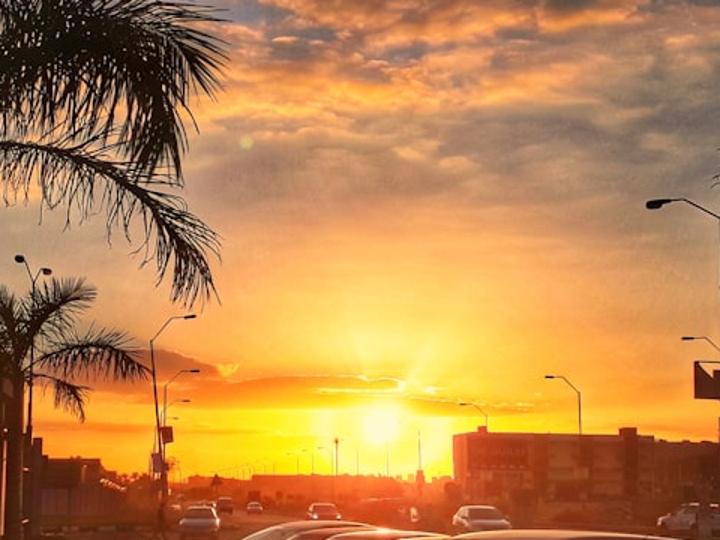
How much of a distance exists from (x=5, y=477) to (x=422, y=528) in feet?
125

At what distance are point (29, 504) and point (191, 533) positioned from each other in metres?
18.2

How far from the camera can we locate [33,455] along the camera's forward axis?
40.0 meters

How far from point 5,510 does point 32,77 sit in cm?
1883

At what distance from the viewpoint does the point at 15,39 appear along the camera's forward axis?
1202 cm

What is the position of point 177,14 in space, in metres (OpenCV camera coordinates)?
(-1.57, -2.20, 12.28)

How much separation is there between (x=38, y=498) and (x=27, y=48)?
30.5 metres

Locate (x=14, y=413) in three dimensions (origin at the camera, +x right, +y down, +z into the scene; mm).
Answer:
(-7266, 3011, 29760)

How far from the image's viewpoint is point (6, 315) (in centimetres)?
2922

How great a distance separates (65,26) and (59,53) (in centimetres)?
24

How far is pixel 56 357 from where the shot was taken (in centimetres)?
2916

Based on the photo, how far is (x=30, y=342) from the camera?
29.3 m

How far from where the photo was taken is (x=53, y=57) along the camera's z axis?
12016 millimetres

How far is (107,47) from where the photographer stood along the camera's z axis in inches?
474

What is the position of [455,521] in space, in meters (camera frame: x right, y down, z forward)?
(3.80, 10.03, 56.90)

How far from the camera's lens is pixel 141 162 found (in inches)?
484

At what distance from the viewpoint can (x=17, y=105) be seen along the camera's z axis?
12.3 metres

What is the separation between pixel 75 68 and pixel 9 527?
18.1 meters
